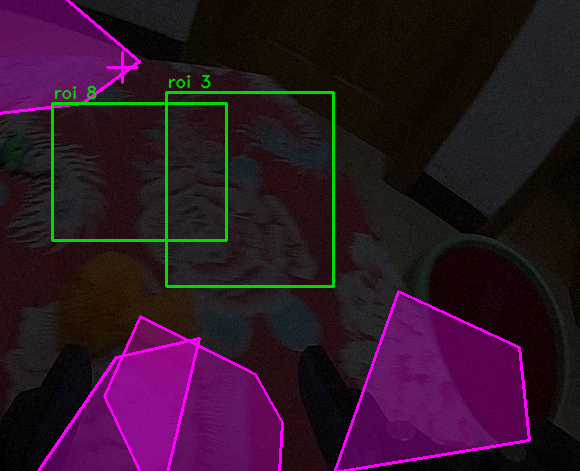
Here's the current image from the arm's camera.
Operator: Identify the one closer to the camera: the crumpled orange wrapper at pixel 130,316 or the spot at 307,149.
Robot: The crumpled orange wrapper at pixel 130,316.
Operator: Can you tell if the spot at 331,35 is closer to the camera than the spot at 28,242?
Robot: No.
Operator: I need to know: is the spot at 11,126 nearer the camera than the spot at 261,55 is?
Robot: Yes.
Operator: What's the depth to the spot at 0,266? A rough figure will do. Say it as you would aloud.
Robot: Seventeen centimetres.
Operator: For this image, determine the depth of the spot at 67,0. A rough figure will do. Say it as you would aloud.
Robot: One hundred twenty-seven centimetres.
